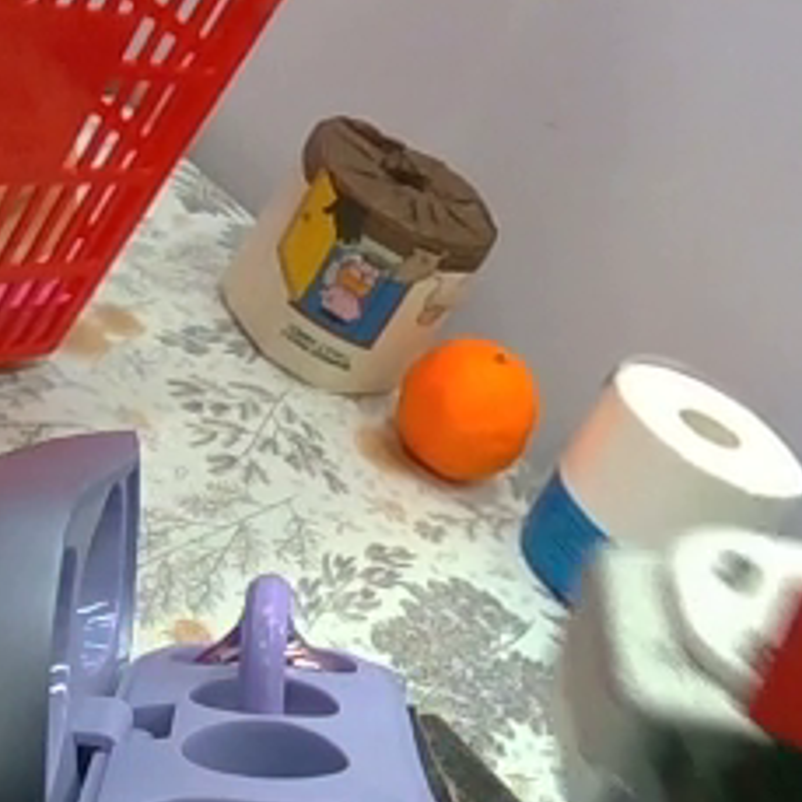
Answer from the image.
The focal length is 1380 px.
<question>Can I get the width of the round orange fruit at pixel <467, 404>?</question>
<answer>75 mm</answer>
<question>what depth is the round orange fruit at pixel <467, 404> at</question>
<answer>724 mm</answer>
